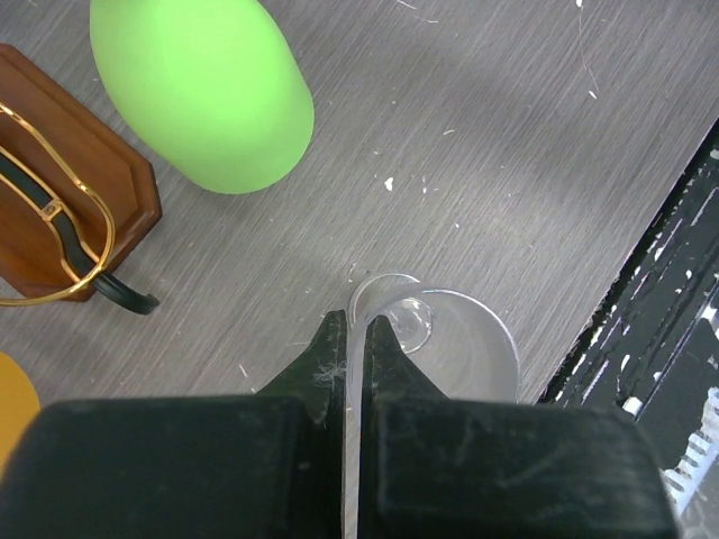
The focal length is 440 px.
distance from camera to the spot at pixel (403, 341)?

Approximately 33.1 cm.

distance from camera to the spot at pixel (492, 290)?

Approximately 34.6 cm.

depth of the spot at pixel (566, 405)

Approximately 32.5 cm.

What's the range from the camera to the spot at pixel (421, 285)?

Approximately 34.3 cm.

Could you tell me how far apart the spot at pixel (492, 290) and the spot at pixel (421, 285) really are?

Approximately 5.6 cm.

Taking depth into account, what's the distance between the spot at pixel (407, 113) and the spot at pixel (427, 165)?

Approximately 4.6 cm.

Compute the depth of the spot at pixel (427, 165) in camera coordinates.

Approximately 35.2 cm.

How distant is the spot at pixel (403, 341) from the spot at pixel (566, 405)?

Approximately 13.0 cm.

